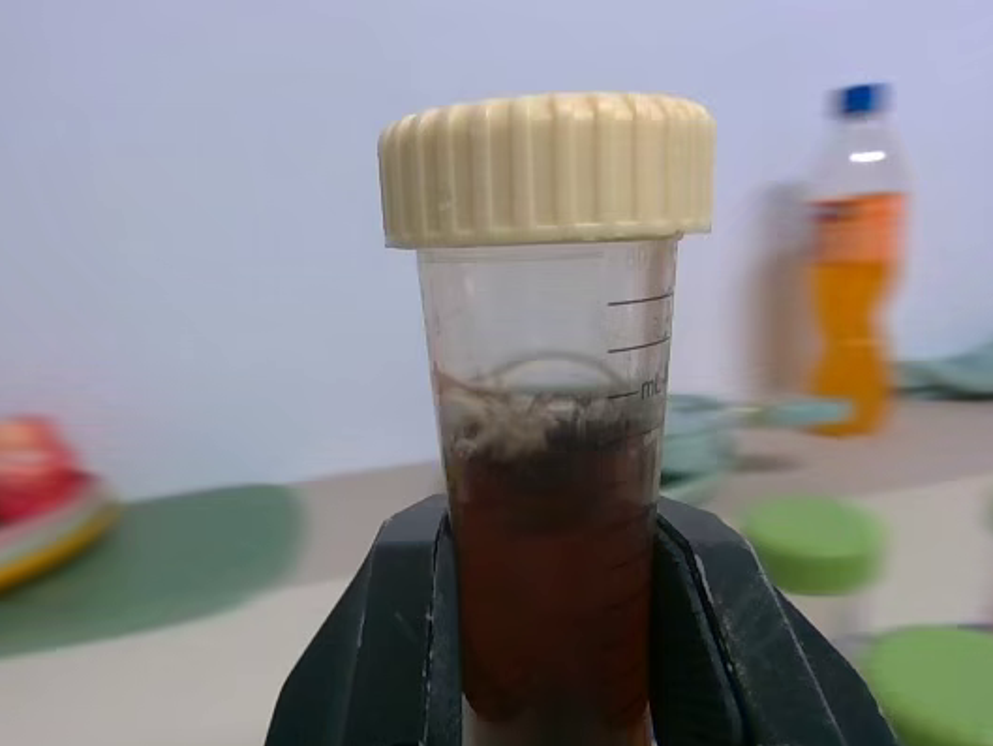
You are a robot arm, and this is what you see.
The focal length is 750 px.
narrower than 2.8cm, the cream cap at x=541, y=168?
Yes.

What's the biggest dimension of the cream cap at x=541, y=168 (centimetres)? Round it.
3

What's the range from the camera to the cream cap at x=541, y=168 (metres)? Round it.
0.06

